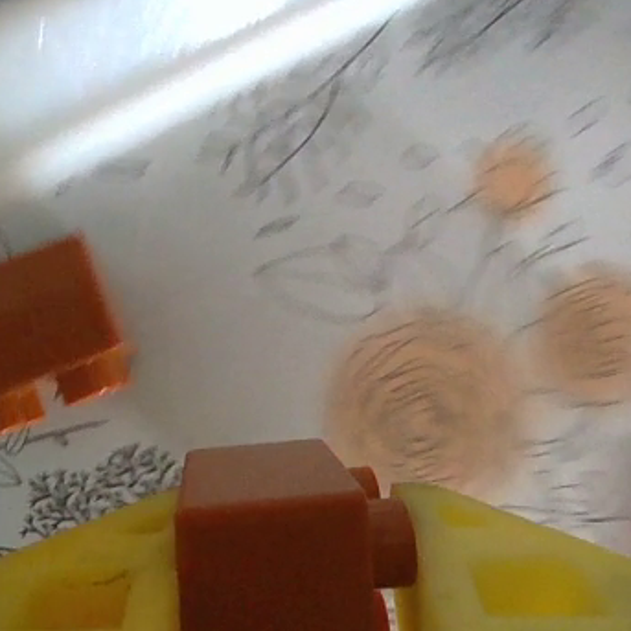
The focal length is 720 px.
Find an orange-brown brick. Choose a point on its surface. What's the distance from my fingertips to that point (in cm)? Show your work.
Where the fingertips would meet: pixel (305, 522), depth: about 9.4 cm
Orange-brown brick: pixel (282, 543), depth: about 7.1 cm
Forward = object depth - fingertip depth = 7.1 - 9.4 = -2.3 cm
Right of the fingertips: about -0.3 cm
Down from the fingertips: about -0.6 cm
Total distance = sqrt(forward^2 + right^2 + down^2) = sqrt((-2.3)^2 + (-0.3)^2 + (-0.6)^2) = 2.4 cm
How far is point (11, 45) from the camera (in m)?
0.101
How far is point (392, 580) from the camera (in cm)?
7.5
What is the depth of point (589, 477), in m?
0.146
